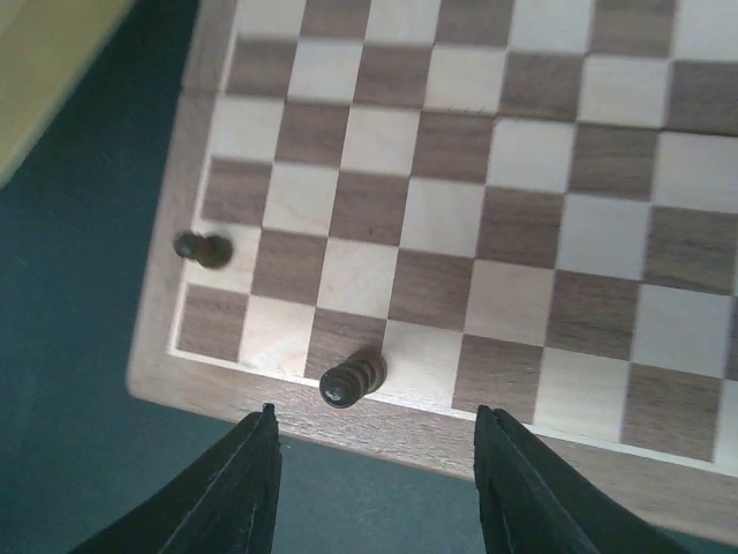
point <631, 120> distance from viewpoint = 17 centimetres
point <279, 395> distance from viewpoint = 19 centimetres
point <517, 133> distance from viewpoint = 18 centimetres
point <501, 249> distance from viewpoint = 18 centimetres
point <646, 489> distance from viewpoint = 16 centimetres
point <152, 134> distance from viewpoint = 24 centimetres
